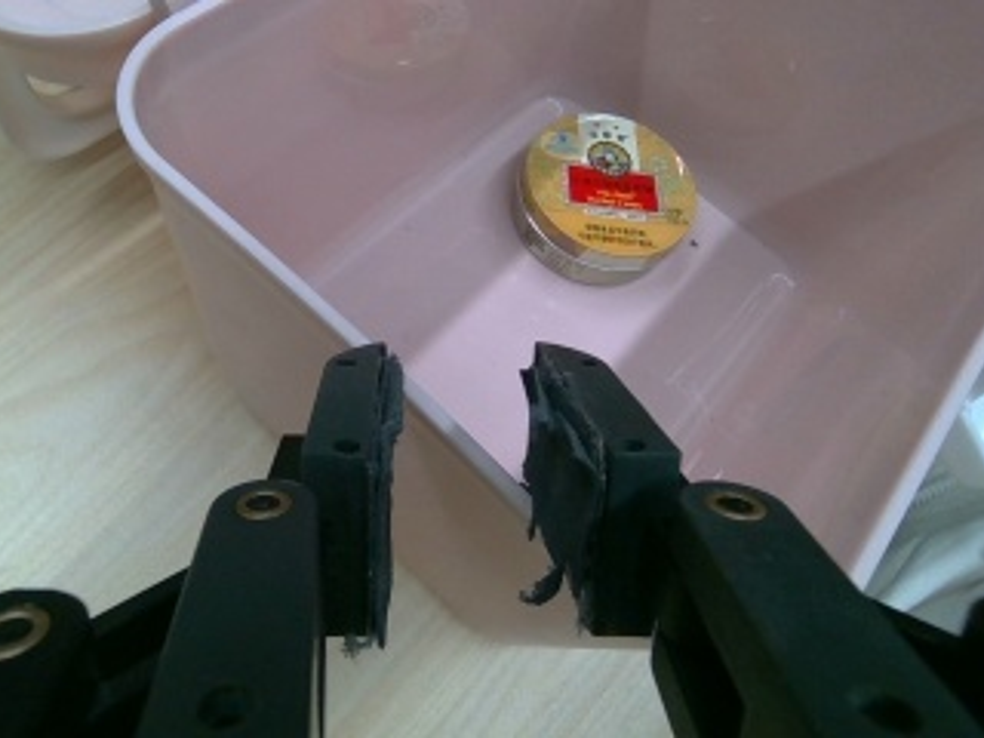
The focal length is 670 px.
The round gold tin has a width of 2.7 inches.
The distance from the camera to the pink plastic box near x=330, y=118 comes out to 7.7 inches.
